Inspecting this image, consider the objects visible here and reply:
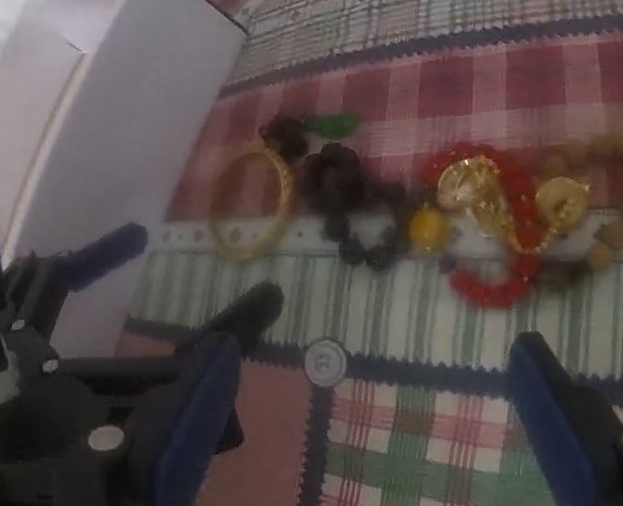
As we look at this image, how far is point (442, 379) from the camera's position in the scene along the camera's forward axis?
20.0 cm

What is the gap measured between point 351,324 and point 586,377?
10.7 cm

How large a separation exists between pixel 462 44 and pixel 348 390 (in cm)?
17.6

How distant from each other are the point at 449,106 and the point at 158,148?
0.184m

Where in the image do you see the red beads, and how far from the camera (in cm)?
[485,291], 19.4 cm

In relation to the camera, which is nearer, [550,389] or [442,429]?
[550,389]

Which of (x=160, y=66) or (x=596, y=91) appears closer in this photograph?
(x=596, y=91)

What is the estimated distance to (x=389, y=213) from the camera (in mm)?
231

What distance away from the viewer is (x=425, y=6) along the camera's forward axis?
0.246m

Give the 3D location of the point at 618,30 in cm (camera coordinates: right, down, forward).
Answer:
(13.8, -9.9, 18.1)

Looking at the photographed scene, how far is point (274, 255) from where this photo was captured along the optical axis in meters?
0.267

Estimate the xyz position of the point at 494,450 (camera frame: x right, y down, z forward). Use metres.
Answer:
(0.070, 0.080, 0.180)

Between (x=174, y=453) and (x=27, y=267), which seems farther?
(x=27, y=267)

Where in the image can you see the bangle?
(254, 209)

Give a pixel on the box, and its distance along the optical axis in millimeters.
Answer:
[135, 94], 284 millimeters

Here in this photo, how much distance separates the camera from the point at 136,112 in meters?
0.289

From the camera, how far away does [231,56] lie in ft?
1.069

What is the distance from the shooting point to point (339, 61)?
0.893 ft

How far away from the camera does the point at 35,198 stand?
0.257 m

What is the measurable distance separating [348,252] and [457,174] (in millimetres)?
64
